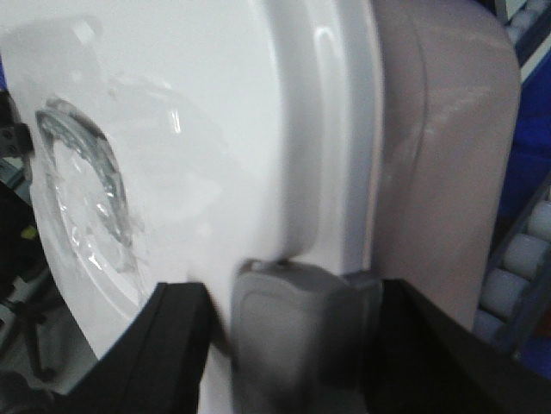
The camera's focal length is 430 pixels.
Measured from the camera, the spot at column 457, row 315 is 16 cm away.
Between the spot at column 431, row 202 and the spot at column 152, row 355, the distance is 8 cm.
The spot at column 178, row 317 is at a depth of 9 cm.
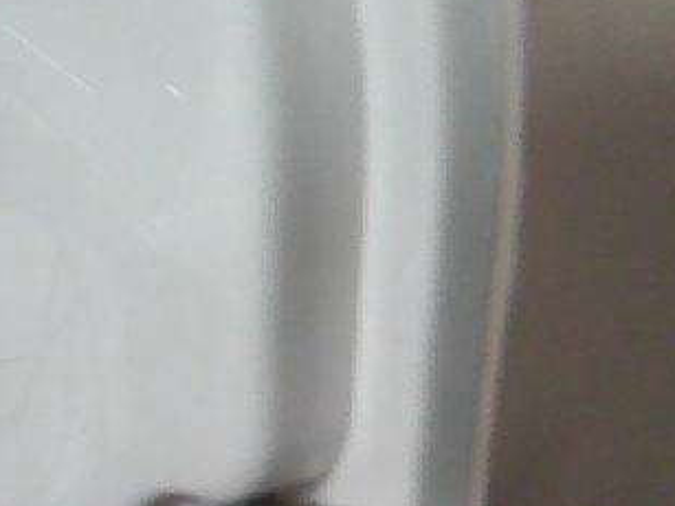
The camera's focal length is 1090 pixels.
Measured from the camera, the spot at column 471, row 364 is 9 cm away.
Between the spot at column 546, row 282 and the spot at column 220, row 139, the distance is 3 cm.
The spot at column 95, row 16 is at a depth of 9 cm.
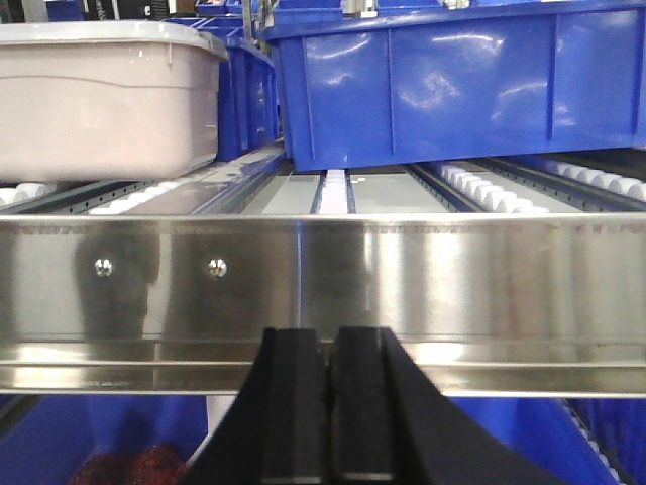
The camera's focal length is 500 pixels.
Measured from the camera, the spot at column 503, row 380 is 26 cm away.
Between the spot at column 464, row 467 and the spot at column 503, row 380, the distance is 21 cm.
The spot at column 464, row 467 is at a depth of 7 cm.
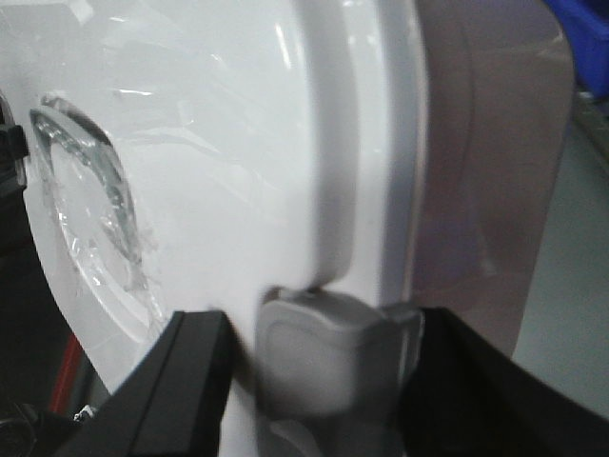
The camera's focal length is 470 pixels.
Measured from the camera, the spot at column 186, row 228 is 13 cm away.
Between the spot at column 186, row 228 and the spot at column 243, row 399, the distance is 5 cm.
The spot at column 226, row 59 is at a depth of 9 cm.
